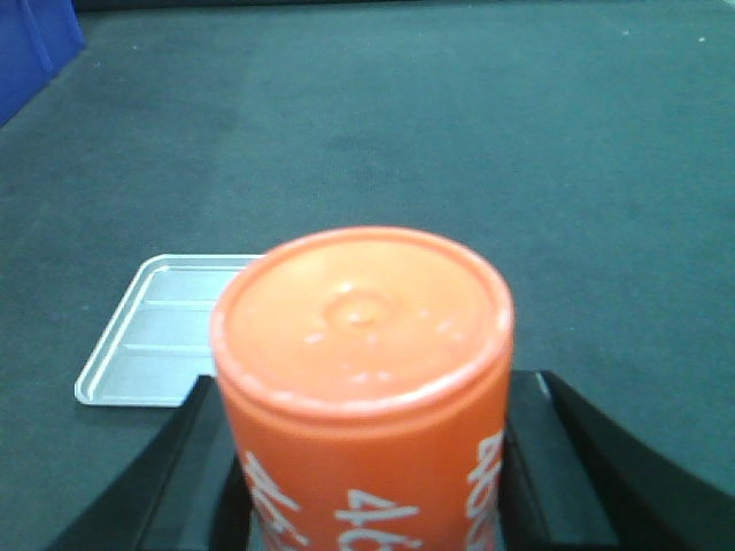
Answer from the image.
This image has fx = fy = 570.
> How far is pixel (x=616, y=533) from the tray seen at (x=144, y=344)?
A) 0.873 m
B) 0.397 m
B
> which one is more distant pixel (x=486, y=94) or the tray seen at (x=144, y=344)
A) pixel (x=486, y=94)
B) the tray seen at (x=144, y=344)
A
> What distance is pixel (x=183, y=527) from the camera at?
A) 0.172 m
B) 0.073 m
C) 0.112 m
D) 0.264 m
B
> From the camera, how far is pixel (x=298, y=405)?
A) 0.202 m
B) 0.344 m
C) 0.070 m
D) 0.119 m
C
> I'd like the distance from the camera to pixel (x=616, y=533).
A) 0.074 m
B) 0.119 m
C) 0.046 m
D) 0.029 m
A
